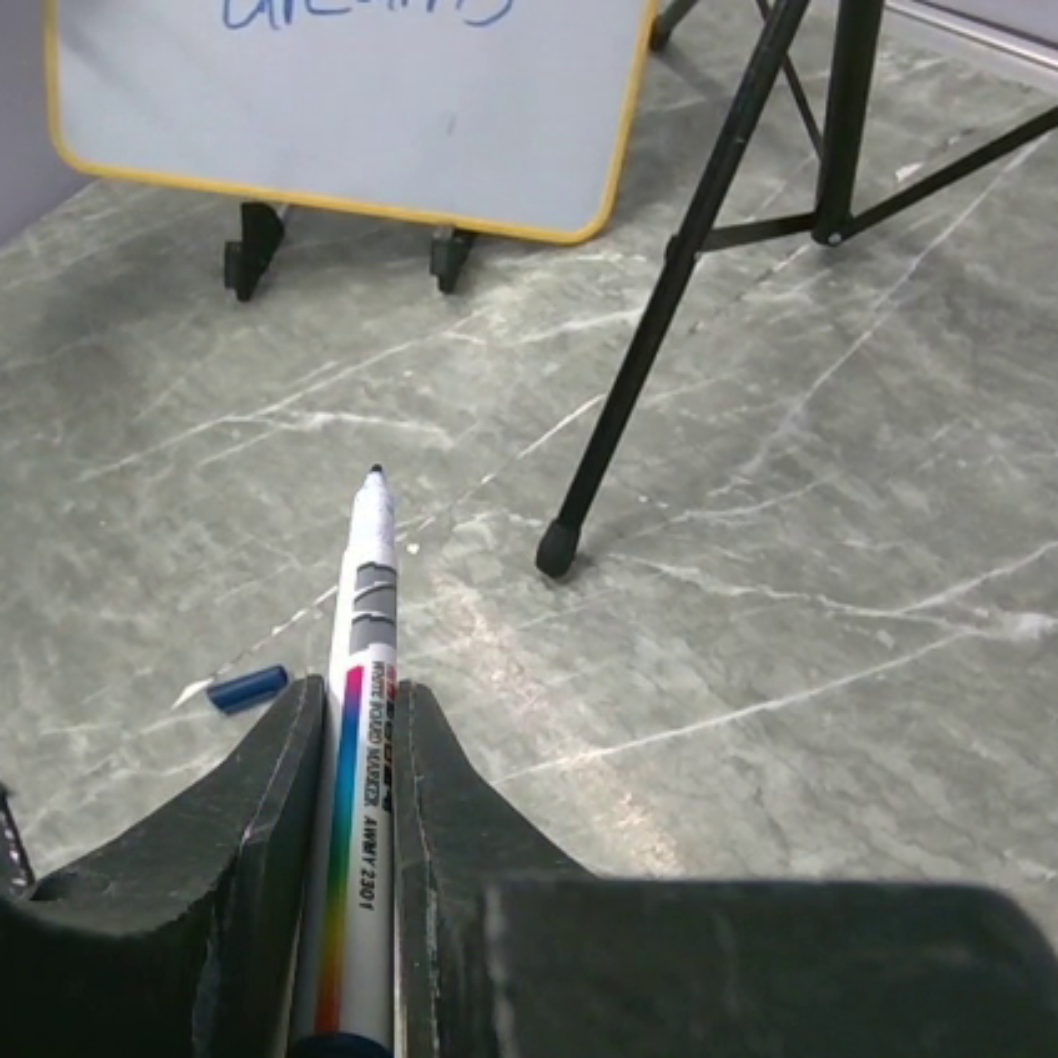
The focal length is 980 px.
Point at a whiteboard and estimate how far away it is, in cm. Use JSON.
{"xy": [472, 111], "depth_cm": 59.6}
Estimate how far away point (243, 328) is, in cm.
66.2
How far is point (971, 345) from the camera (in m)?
0.484
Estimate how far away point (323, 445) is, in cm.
58.3
